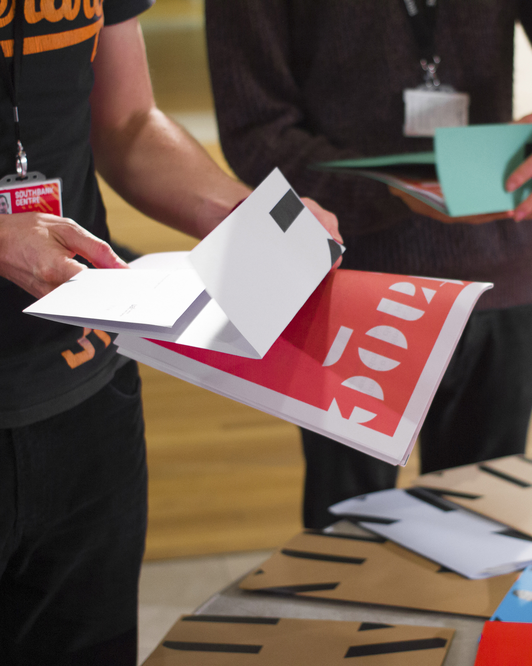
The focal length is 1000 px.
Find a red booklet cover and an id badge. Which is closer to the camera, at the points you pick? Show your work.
Red booklet cover: pixel (342, 357), depth ~ 87.1 cm
Id badge: pixel (433, 111), depth ~ 142.5 cm
Comparison: 87.1 < 142.5
Answer: red booklet cover
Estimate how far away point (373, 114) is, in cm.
144.1
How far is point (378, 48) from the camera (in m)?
1.405
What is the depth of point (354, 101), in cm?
144.2
